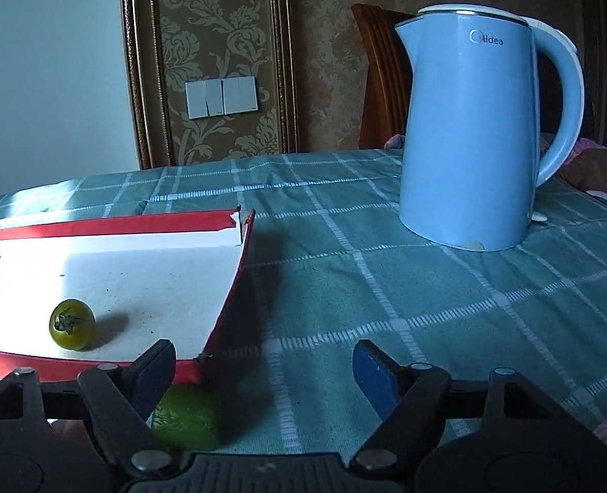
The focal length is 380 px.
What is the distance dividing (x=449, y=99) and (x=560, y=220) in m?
0.24

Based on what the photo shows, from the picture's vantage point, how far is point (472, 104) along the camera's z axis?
12.02 inches

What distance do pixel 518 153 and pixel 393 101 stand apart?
739 mm

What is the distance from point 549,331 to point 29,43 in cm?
103.3

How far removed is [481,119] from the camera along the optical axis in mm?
307

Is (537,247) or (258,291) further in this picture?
(537,247)

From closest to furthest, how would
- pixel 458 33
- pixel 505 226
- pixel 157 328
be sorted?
pixel 157 328 → pixel 458 33 → pixel 505 226

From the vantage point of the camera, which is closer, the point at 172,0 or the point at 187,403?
the point at 187,403

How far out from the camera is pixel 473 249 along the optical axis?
344 millimetres

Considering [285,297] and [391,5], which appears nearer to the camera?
[285,297]

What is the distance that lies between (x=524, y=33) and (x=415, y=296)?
0.867 feet

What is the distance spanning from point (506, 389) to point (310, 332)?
176 millimetres

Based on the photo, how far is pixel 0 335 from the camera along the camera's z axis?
22.6 centimetres

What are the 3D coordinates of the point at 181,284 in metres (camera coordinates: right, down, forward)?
(-0.097, 0.030, 0.295)

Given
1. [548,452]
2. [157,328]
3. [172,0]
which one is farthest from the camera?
[172,0]

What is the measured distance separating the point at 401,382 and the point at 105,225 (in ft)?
1.08

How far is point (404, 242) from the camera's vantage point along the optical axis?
0.36 m

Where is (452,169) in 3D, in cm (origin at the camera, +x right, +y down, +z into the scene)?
(13.8, -7.1, 33.3)

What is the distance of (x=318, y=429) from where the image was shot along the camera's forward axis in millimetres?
179

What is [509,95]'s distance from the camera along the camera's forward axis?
293 mm

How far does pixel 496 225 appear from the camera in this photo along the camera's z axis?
0.34 meters

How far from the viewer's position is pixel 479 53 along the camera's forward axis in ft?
0.93

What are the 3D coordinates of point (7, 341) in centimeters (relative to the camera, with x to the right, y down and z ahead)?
(-22.2, 7.2, 22.2)
